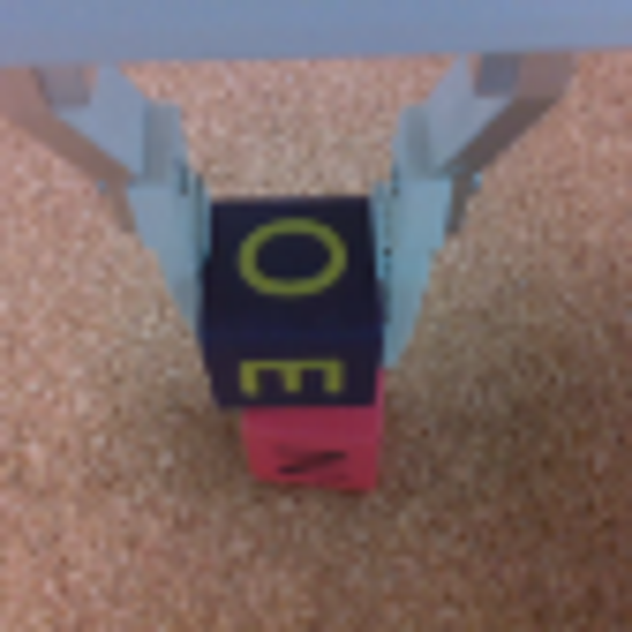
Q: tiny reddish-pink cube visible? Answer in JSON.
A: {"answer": true}
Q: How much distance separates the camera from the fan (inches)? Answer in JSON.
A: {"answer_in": null}
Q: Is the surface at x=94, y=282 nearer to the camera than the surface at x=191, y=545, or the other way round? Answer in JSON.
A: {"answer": "surface at x=191, y=545"}
